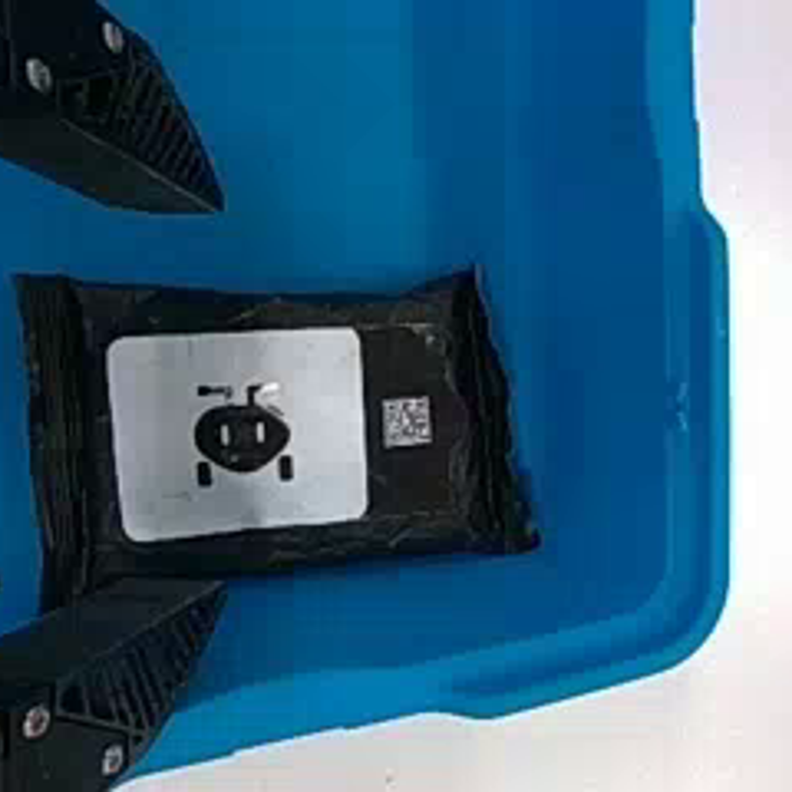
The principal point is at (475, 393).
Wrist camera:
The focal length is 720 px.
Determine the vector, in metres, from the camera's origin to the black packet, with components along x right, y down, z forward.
(-0.058, 0.013, 0.207)

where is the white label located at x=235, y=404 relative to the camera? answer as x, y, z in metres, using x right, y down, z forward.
(-0.068, 0.003, 0.203)

